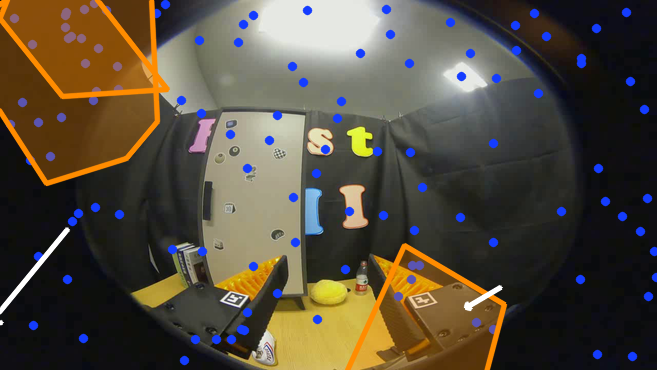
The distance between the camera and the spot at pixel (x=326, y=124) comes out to 1.303 meters.
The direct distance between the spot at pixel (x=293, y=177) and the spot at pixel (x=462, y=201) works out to 0.997 meters.
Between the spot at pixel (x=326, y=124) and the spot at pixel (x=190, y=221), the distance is 1.339 meters.
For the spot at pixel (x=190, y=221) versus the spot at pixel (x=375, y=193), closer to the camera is the spot at pixel (x=190, y=221).
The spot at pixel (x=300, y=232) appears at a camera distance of 0.554 meters.
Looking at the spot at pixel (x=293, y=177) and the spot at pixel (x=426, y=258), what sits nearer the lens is the spot at pixel (x=293, y=177).
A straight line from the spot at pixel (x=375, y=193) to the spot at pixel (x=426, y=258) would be 0.687 meters long.
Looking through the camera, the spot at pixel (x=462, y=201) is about 0.834 meters away.
